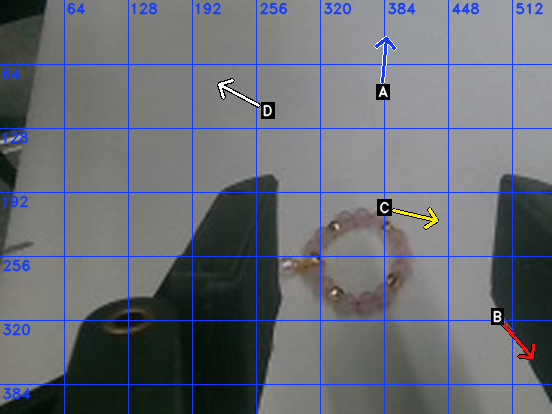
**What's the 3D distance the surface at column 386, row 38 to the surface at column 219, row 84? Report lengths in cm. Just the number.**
5.9

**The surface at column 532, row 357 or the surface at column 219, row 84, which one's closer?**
surface at column 532, row 357

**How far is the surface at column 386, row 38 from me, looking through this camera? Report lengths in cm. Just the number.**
18.9

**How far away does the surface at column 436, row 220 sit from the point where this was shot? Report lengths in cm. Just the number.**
14.5

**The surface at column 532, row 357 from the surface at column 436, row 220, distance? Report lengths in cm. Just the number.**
6.3

